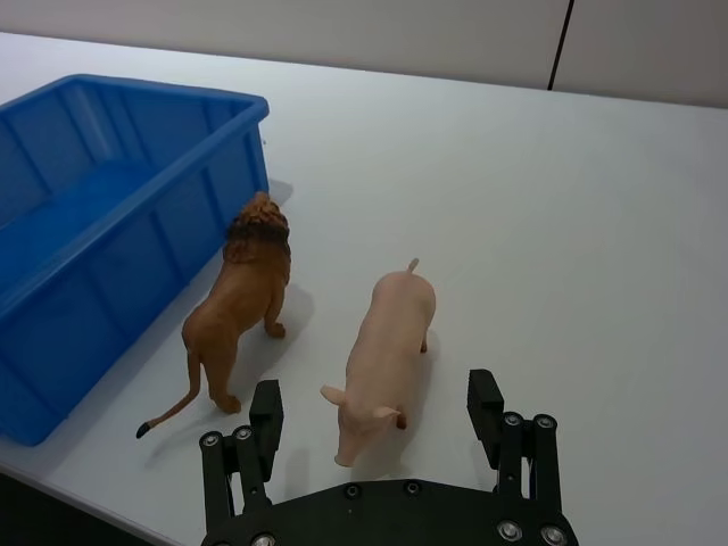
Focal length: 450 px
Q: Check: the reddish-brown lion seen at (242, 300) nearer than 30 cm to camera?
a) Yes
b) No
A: a)
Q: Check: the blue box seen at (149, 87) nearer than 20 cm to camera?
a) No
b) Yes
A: a)
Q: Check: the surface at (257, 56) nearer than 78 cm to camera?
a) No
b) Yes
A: b)
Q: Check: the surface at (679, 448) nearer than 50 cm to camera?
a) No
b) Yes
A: b)
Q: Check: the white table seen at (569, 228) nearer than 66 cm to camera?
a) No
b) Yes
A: b)
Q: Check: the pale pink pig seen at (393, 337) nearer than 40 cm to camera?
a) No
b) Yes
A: b)
